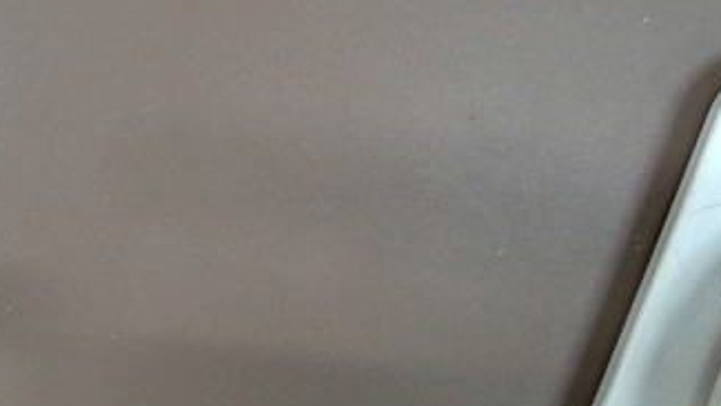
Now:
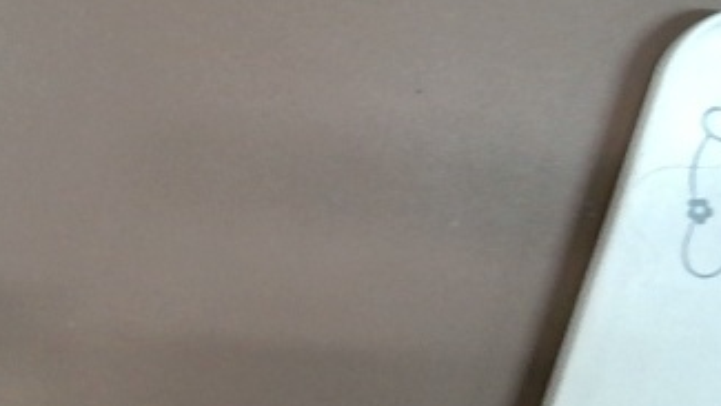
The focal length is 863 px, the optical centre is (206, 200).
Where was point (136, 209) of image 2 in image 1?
[184, 224]
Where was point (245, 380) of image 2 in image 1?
[283, 400]
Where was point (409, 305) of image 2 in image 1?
[451, 331]
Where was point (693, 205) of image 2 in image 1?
out of view
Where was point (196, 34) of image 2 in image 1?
[253, 50]
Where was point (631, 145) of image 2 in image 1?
[682, 181]
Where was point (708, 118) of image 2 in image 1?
out of view
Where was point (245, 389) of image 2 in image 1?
out of view
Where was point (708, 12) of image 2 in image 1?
out of view
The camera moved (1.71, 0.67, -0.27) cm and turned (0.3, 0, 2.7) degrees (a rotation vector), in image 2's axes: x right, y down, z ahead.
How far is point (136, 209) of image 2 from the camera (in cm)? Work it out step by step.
In image 1: (184, 224)
Lens distortion: small
Without the rotation = (184, 224) rotated by (-0.3, 0, -2.7) degrees = (185, 230)
Disparity in x = 185 - 136 = 49 px
Pixels from centre = 185 - 206 = -21 px
Depth = (focal length × move right - pixels from centre × move ahead) / disparity = (863 × 1.71 - (-21) × (-0.27)) / 49 = (1475.73 - 5.67) / 49 = 1470.06 / 49 = 30.0 cm
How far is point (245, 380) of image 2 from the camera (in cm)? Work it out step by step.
In image 1: (283, 400)
Lens distortion: small
Without the rotation = (283, 400) rotated by (-0.3, 0, -2.7) degrees = (293, 401)
Disparity in x = 293 - 245 = 48 px
Pixels from centre = 293 - 206 = 87 px
Depth = (focal length × move right - pixels from centre × move ahead) / disparity = (863 × 1.71 - 87 × (-0.27)) / 48 = (1475.73 - (-23.49)) / 48 = 1499.22 / 48 = 31.2 cm
